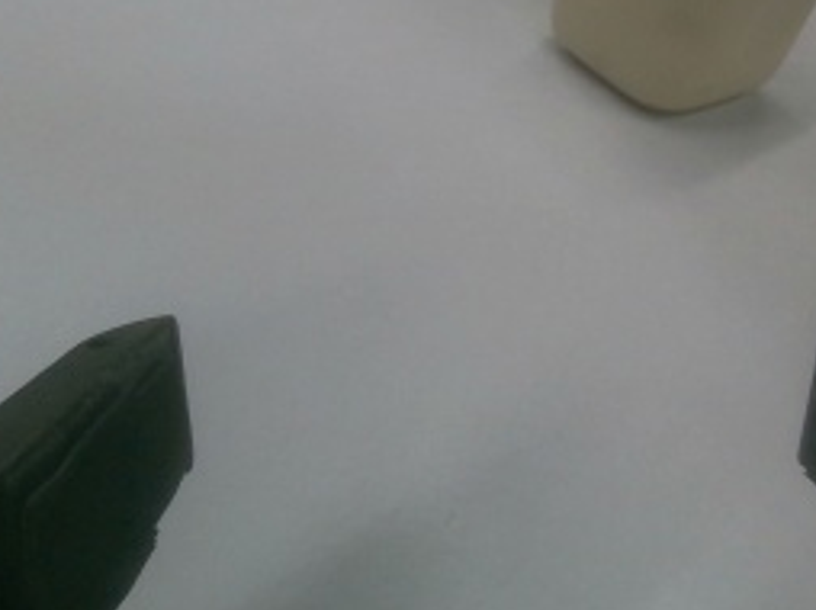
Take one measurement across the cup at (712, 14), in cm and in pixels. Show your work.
Physical size ≈ 9.6 cm
Endpoints: (554, 14), (807, 14)
Size in pixels = 807 - 554 = 253 px
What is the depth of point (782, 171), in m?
0.26
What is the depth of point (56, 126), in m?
0.22
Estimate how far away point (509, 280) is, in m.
0.20
